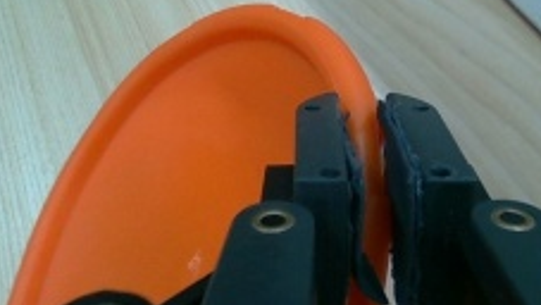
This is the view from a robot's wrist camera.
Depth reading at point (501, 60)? About 218 millimeters.
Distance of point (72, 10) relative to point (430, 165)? About 232 millimeters.
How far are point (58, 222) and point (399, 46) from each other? About 155 millimeters.
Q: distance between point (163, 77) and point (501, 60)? About 145 millimeters.
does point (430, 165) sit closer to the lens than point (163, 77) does Yes.
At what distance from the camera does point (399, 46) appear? About 228 millimeters.
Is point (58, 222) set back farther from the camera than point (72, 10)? No.
